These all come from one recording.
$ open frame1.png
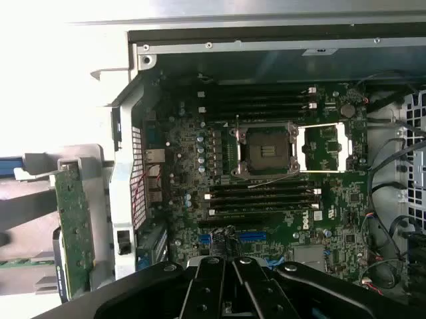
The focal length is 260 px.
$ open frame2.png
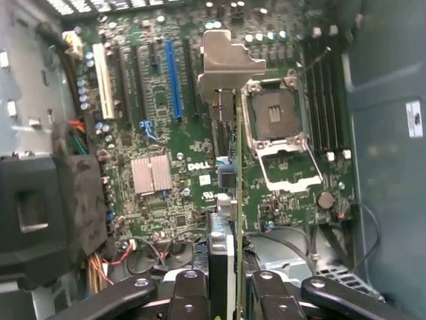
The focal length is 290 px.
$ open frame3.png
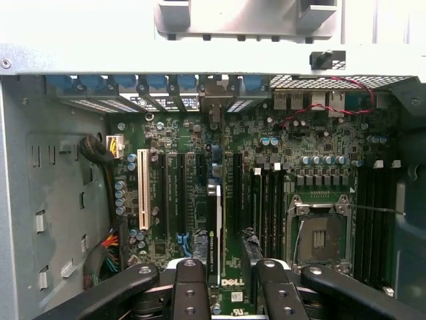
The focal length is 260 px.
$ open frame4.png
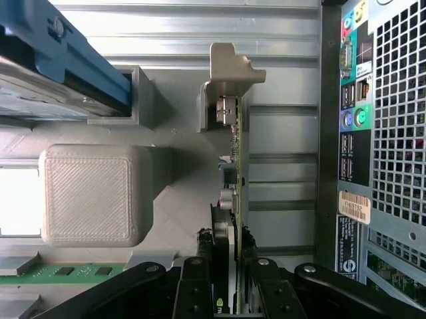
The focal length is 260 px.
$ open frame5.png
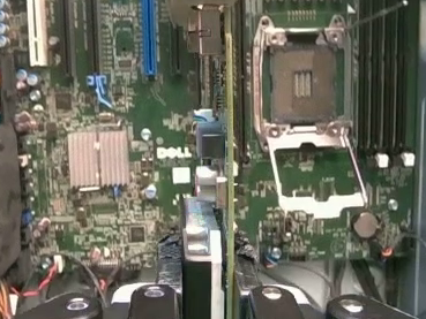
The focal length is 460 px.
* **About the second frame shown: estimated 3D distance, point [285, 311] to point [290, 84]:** 0.311 m
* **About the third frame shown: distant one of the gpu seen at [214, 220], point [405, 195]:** point [405, 195]
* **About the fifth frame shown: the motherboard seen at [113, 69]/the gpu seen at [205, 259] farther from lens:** the motherboard
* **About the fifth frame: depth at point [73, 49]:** 0.324 m
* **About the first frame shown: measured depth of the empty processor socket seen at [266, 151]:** 0.358 m
